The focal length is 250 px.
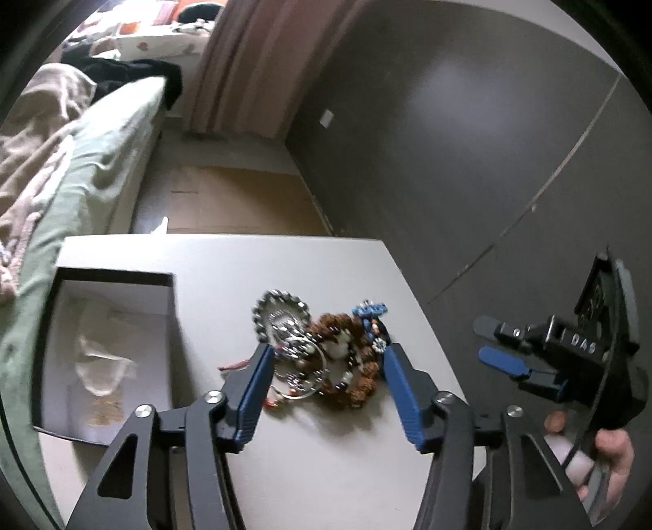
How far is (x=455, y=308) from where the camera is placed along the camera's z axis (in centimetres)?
62.8

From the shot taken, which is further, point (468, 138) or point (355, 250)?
point (468, 138)

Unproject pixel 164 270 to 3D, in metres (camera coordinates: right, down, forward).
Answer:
(-0.157, -0.012, 0.203)

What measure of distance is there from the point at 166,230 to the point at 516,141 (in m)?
1.107

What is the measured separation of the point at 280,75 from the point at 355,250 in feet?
4.442

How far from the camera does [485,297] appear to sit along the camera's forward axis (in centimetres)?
55.0

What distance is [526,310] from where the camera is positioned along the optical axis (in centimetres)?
45.3

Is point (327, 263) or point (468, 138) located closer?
point (327, 263)

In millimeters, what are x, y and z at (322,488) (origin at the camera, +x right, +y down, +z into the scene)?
(-4, 163, 150)

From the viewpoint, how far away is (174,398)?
0.115 m

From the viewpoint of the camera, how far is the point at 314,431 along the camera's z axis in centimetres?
18.1

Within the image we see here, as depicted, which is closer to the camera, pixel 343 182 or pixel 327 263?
pixel 327 263

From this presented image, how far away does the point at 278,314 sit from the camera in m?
0.235

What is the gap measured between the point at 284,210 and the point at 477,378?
98.3 cm

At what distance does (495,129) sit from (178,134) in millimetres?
1556

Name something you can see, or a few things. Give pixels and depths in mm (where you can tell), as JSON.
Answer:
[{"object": "open black box", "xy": [102, 351]}, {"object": "dark wall", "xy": [469, 143], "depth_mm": 537}, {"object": "white table", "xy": [318, 457], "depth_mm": 168}]

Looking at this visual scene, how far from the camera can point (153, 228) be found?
2.359 ft

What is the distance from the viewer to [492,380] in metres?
0.521
